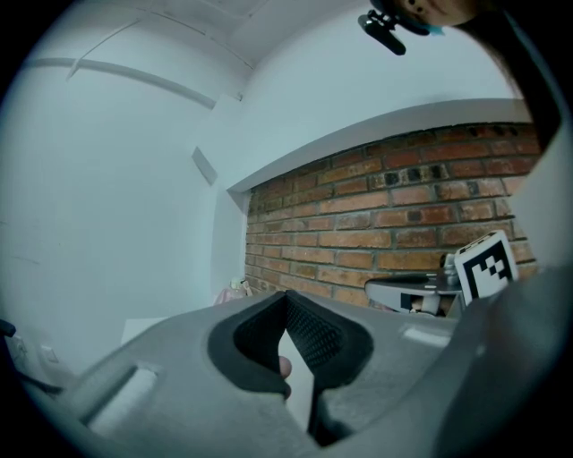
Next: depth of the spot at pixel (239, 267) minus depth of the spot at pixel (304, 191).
0.207 metres more distance.
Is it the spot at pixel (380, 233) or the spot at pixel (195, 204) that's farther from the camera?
The spot at pixel (195, 204) is further away.
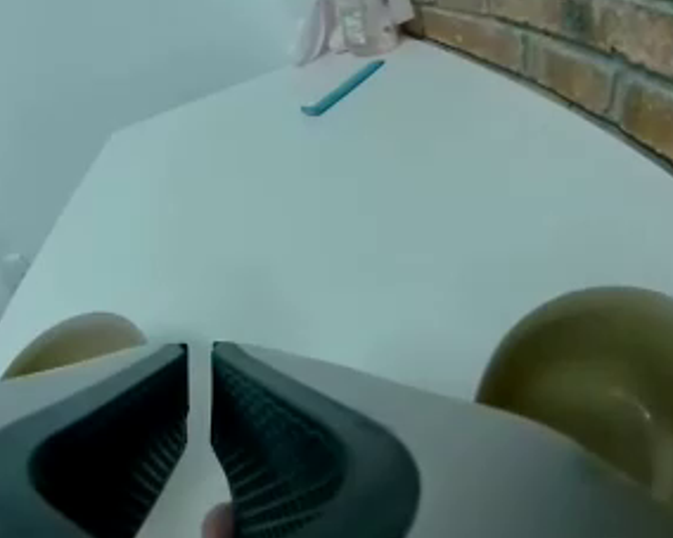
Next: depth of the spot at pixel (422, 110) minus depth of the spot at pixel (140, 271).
0.094 metres more distance.
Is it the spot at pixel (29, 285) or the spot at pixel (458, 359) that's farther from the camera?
The spot at pixel (29, 285) is further away.
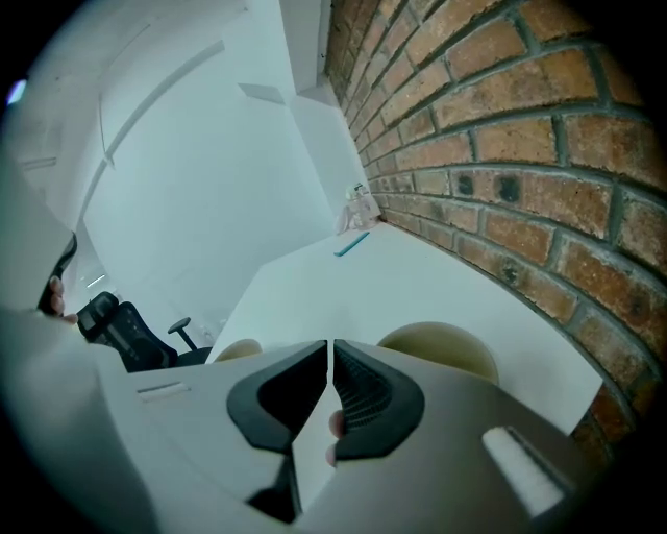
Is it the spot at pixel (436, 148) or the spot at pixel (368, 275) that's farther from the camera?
The spot at pixel (368, 275) is further away.
